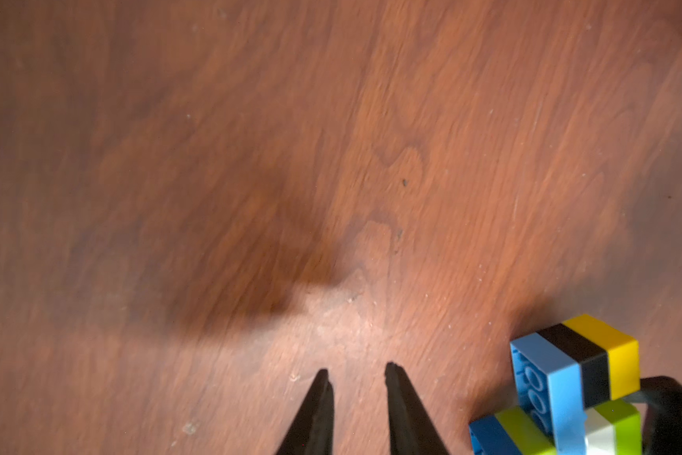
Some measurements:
**If this photo were rotated a quarter turn anticlockwise, which part would the lime green brick seen at (x=621, y=414) end up in, bottom or top?**
top

**Of the two upright gridlines in a rule-of-thirds overlay, which one, left or right, is more distant from the yellow brick seen at (x=621, y=345)?**
left

